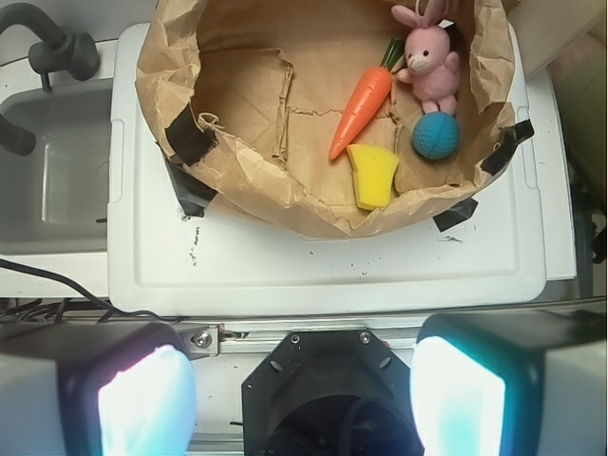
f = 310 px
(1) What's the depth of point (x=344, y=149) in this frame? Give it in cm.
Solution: About 28.4 cm
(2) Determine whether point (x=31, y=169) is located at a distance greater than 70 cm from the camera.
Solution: No
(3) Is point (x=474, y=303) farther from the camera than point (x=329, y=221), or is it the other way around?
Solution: Point (x=474, y=303)
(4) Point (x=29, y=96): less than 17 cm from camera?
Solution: No
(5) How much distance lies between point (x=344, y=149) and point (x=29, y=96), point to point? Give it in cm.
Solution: About 34.2 cm
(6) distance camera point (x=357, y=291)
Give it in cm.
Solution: About 27.7 cm
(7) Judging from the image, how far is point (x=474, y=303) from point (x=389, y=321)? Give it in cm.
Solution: About 7.8 cm
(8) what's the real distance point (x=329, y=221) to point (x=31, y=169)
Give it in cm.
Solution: About 33.2 cm
